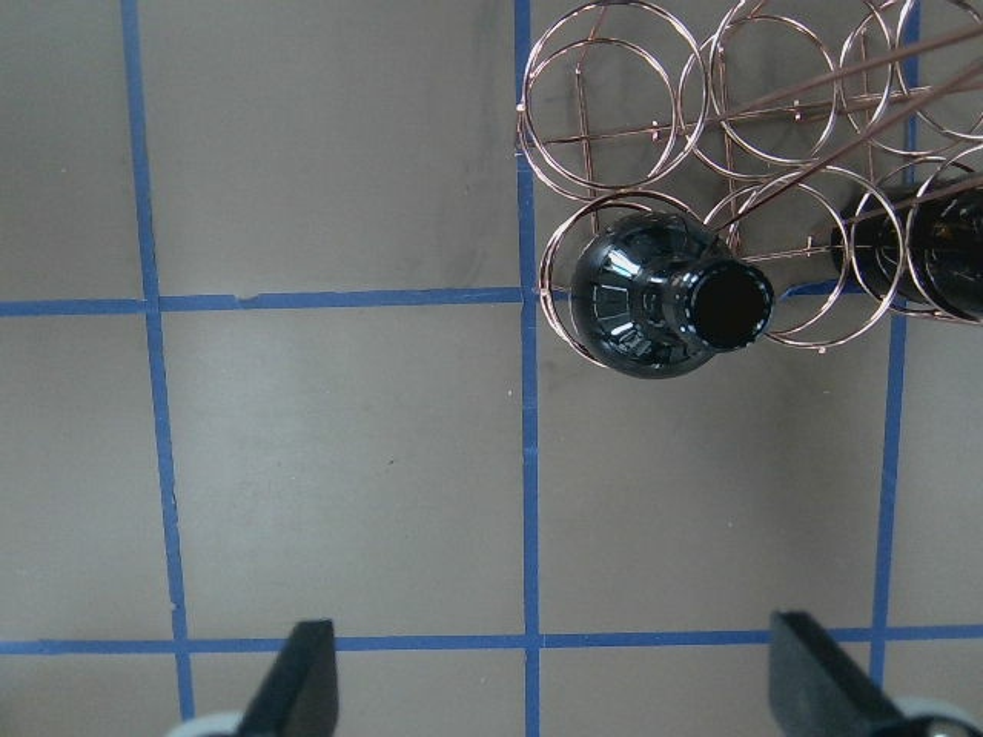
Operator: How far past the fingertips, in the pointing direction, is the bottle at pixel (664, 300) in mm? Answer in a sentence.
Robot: The remaining forward travel before the fingers are even with the bottle at pixel (664, 300) is 82 mm.
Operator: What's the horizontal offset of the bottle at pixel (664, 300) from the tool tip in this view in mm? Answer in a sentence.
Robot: Relative to the jaws, the side-to-side position of the bottle at pixel (664, 300) is 44 mm right.
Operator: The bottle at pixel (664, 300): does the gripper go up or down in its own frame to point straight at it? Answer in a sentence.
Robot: In the gripper frame, pointing straight at the bottle at pixel (664, 300) requires the gripper to move up.
